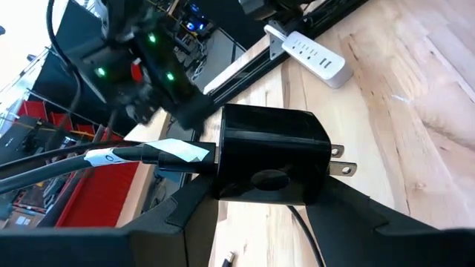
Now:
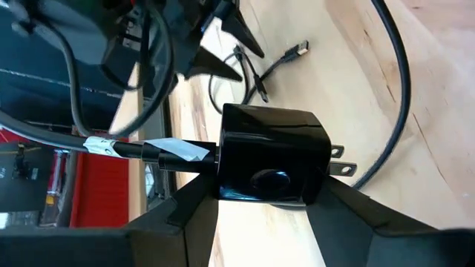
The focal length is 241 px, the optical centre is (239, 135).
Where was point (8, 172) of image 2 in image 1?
[14, 143]
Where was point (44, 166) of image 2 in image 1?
[50, 148]
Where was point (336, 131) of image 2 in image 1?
hidden
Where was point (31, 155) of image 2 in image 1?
[44, 134]
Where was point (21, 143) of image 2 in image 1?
[40, 121]
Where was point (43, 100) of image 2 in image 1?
[75, 89]
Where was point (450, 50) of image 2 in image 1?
[463, 191]
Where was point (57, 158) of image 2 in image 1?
[63, 144]
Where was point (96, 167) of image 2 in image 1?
[104, 168]
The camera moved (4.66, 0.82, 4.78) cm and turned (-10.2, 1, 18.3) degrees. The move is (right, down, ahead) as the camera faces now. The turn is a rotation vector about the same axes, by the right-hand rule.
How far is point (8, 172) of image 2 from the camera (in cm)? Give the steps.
Same point in image 1: (14, 143)
Lens distortion: small
With the camera's turn undone = (14, 143) rotated by (10.2, -1, -18.3) degrees = (17, 172)
Shift in x = 17 - 8 = 9 px, too small to triangulate
Depth by eye: about 219.3 cm
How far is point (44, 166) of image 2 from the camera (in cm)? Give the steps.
Same point in image 1: (50, 148)
Lens distortion: small
With the camera's turn undone = (50, 148) rotated by (10.2, -1, -18.3) degrees = (53, 165)
Shift in x = 53 - 44 = 9 px, too small to triangulate
Depth by eye: about 238.7 cm
